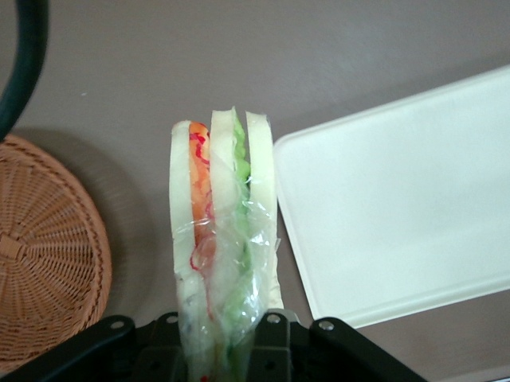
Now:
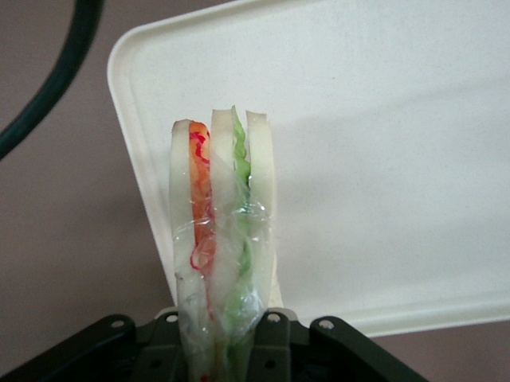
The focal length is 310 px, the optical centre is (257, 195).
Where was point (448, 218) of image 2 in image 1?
[474, 226]
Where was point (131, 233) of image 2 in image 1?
hidden
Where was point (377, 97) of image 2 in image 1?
[425, 159]
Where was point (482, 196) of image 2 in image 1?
[493, 211]
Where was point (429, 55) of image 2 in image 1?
[452, 133]
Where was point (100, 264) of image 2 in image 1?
hidden
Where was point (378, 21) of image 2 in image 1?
[422, 117]
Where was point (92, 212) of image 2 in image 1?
hidden
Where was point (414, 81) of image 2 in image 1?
[446, 148]
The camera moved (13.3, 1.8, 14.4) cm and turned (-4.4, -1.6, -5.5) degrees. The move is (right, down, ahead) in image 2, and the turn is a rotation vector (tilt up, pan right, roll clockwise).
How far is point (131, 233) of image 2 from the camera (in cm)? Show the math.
In image 1: hidden, so can't triangulate
Depth by eye ≈ 26.2 cm
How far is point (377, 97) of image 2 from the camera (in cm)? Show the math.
In image 1: (425, 159)
Lens distortion: small
Corrected for the turn = (425, 159) rotated by (4.4, 1.6, 5.5) degrees = (442, 151)
Parallax in x = 442 − 377 = 65 px
Pixels from centre = 442 − 257 = 185 px
Depth = (focal length × move right − pixels from centre × move ahead) ÷ parallax = (310 × 13.3 − 185 × 14.4) ÷ 65 = (4123 − 2664) ÷ 65 = 1459 ÷ 65 = 22.4 cm
